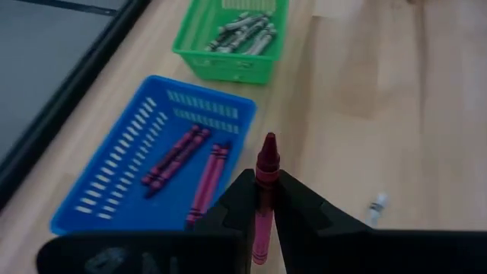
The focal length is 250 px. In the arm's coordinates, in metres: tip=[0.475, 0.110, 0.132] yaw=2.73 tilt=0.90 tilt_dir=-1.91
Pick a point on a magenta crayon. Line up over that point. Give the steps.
Magenta crayon: at (264, 191)
Spot straight below the gripper: (268, 182)
Error right in the picture ~ -0.003 m
Error up in the picture ~ -0.009 m
Picture right, in the arm's axes = (cos(yaw), sin(yaw)) = (cos(2.73), sin(2.73)) = (-0.916, 0.400)
Picture up, in the arm's axes = (-sin(yaw), cos(yaw)) = (-0.400, -0.916)
Move = error right * picture right + error up * picture up = -0.003 * (-0.916, 0.400) + (-0.009) * (-0.400, -0.916) = (0.006, 0.007) m
New position = tip + move = (0.475, 0.110) + (0.006, 0.007) = (0.481, 0.117) m
Distance to move = sqrt(0.006**2 + 0.007**2) = 0.009 m
Lined up before the move (within 0.02 m)? 0.009 < 0.02, so yes
